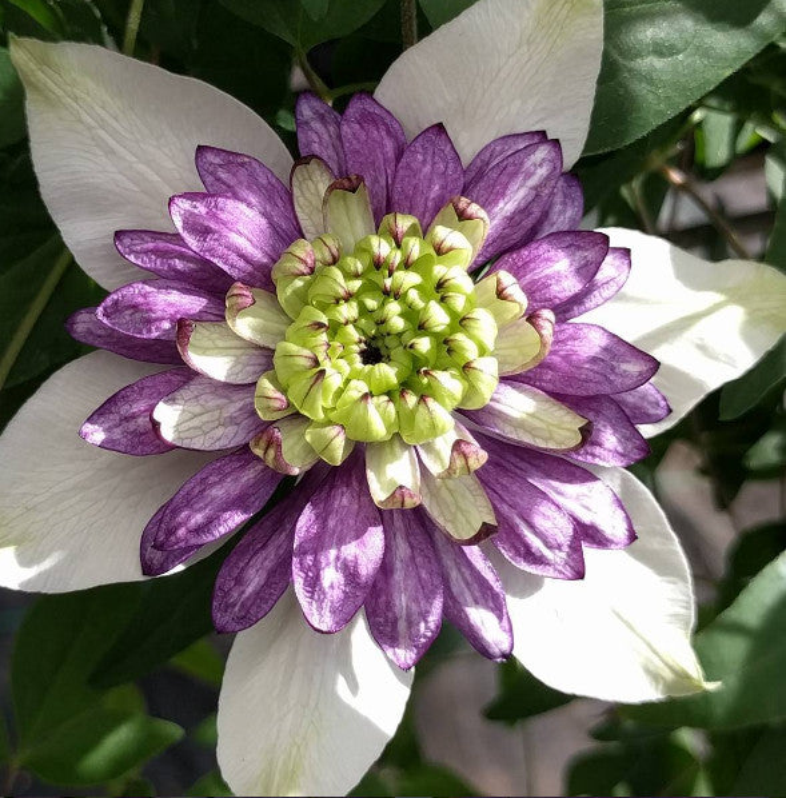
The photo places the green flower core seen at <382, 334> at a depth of 18.8 cm.
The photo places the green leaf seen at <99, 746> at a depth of 25.7 cm.
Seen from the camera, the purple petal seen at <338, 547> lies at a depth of 18.1 cm.
